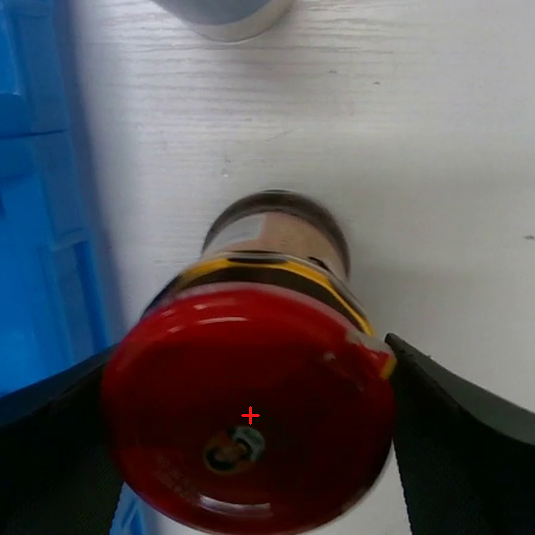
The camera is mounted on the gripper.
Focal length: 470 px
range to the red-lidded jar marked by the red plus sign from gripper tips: 5.1 cm
